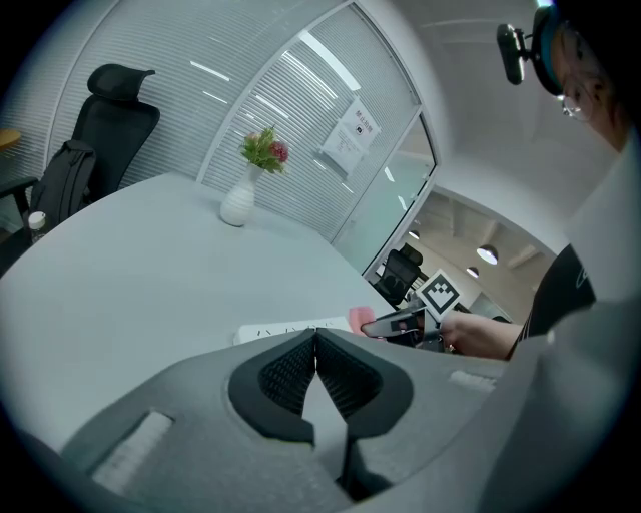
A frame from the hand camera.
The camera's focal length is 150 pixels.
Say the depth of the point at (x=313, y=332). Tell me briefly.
The estimated depth of the point at (x=313, y=332) from the camera is 4.0 inches.
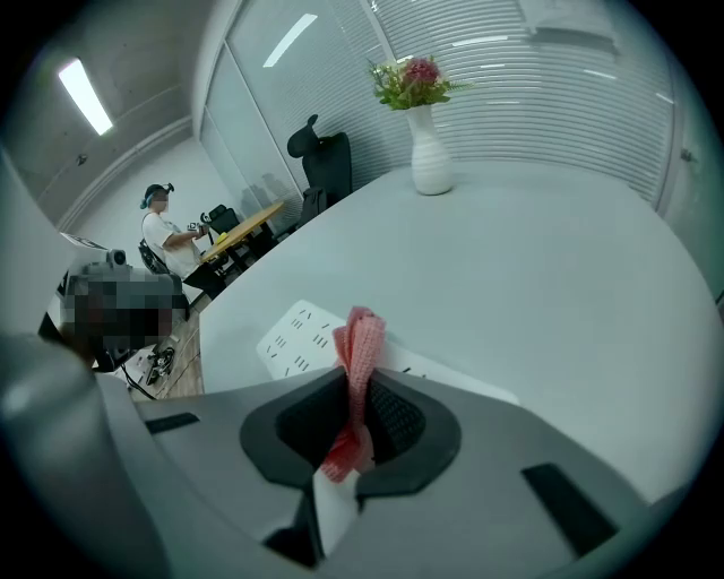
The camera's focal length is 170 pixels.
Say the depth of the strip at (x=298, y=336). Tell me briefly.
The estimated depth of the strip at (x=298, y=336) from the camera is 6.5 inches.
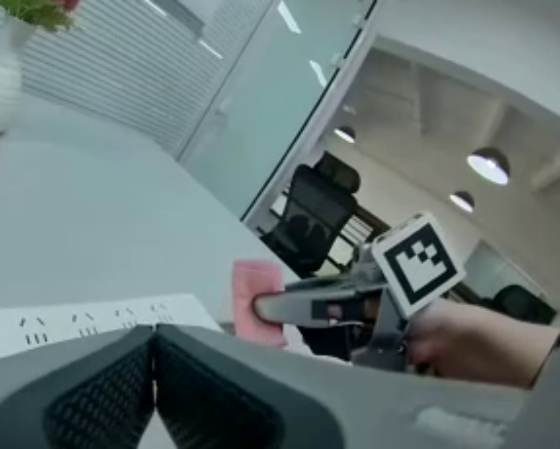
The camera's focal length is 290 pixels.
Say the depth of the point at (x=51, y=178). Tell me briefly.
The estimated depth of the point at (x=51, y=178) from the camera is 14.1 inches.
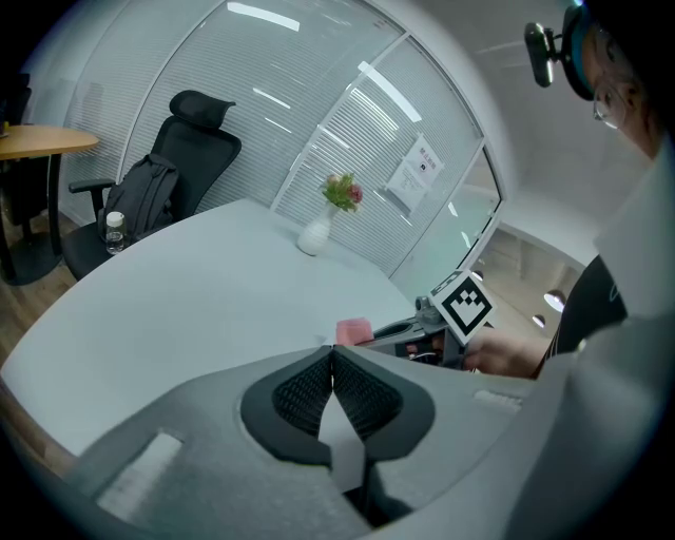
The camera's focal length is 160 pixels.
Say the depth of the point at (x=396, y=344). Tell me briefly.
The estimated depth of the point at (x=396, y=344) from the camera is 7.2 inches.
